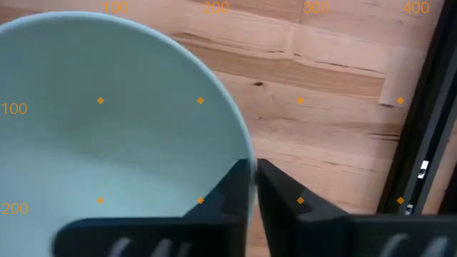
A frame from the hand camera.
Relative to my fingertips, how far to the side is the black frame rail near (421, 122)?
Right: 134 mm
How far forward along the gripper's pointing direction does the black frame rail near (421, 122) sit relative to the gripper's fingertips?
71 mm
